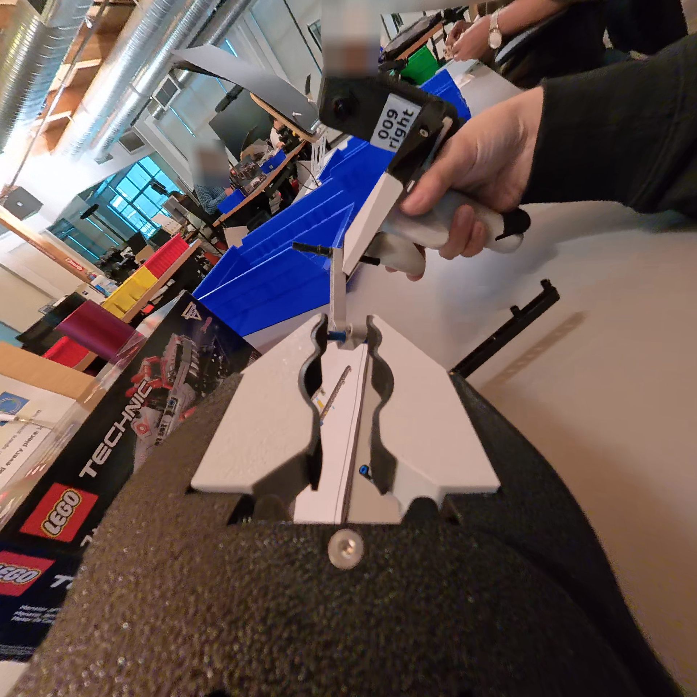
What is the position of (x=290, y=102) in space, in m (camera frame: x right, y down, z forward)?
(-0.193, -0.826, 0.981)

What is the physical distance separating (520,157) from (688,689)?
283 millimetres

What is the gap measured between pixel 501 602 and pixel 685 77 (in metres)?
0.287

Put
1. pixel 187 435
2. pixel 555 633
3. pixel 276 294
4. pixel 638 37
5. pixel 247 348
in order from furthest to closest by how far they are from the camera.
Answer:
pixel 638 37 > pixel 276 294 > pixel 247 348 > pixel 187 435 > pixel 555 633

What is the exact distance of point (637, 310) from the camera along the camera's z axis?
189mm

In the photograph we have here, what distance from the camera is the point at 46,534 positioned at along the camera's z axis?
19.1 cm

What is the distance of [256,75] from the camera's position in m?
0.978

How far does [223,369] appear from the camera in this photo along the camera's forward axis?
0.361 meters

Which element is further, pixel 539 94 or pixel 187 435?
pixel 539 94

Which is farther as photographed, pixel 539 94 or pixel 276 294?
pixel 276 294

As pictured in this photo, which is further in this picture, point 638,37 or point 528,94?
point 638,37

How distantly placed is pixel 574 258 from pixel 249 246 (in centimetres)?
56.9

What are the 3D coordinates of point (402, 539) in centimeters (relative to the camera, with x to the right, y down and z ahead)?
(1.0, 3.4, 5.1)

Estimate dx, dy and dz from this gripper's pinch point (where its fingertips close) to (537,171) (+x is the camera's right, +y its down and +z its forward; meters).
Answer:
(0.138, -0.115, 0.062)

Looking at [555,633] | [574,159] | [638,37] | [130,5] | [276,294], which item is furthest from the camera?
[130,5]

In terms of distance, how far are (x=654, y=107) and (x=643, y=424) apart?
0.190m

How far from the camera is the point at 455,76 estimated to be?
99.5cm

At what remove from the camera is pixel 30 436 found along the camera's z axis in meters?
0.296

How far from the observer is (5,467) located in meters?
0.277

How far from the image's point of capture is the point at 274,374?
9.5cm

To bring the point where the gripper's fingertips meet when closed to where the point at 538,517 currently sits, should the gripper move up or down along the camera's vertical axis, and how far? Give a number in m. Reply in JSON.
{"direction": "down", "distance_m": 0.048}

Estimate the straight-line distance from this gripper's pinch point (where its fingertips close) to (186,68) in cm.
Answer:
120.0

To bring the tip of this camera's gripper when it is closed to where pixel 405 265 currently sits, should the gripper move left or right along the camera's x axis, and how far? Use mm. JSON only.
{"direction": "right", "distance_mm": 42}

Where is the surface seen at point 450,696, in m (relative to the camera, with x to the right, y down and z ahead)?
(0.013, 0.044, 0.037)

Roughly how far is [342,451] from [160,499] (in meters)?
0.197

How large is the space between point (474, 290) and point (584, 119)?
0.445ft

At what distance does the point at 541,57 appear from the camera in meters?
0.748
